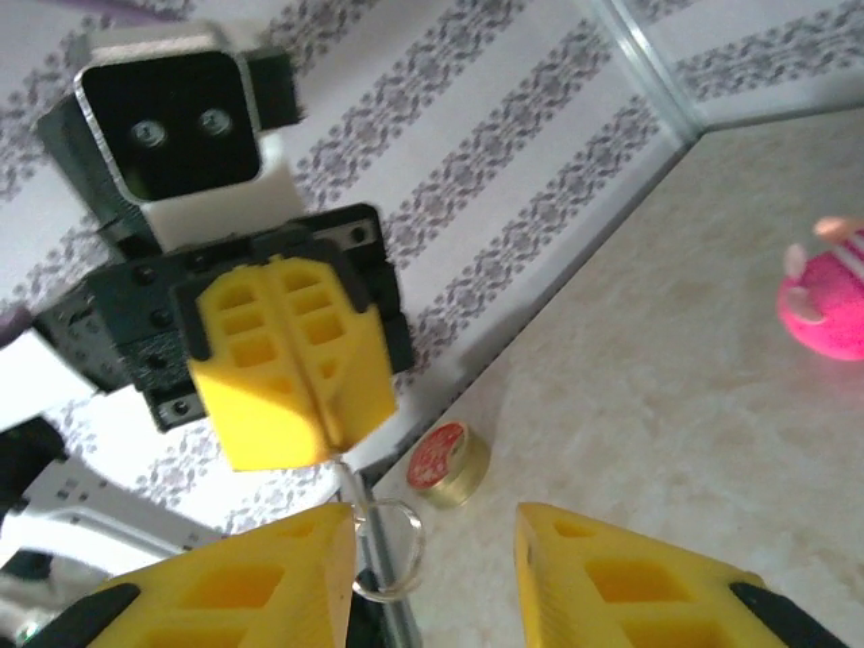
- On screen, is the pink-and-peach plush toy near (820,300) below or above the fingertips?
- above
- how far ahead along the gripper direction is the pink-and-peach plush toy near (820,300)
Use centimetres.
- 25.7 centimetres
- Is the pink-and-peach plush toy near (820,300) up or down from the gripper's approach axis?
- down
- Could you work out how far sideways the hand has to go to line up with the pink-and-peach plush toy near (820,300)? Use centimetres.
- 26.1 centimetres right
